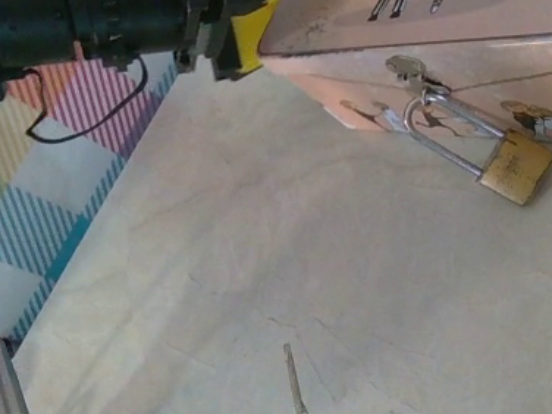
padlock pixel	x=517, y=166
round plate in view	false
